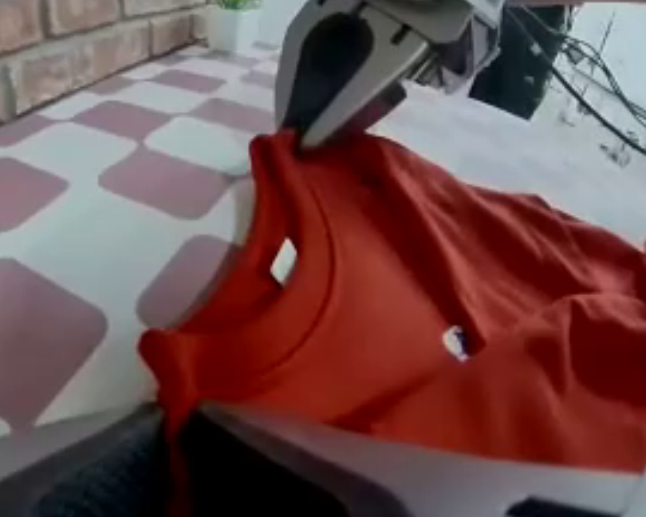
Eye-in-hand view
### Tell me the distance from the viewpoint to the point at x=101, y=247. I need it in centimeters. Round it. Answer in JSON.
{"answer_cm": 17}

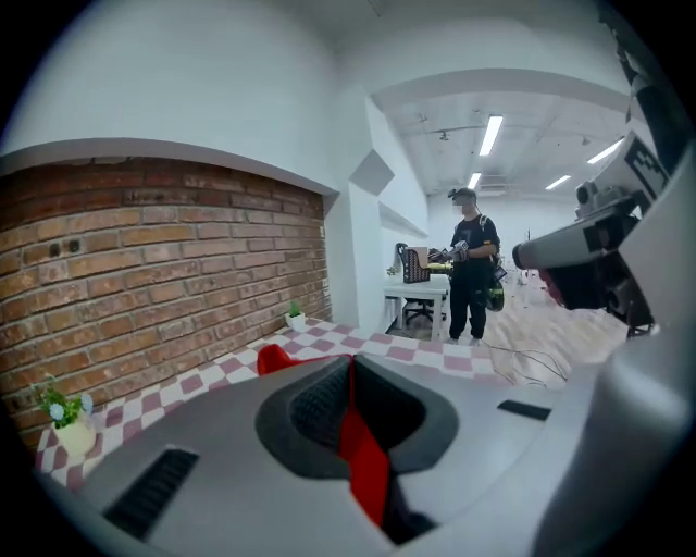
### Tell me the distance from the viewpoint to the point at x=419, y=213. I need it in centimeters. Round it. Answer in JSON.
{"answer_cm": 332}

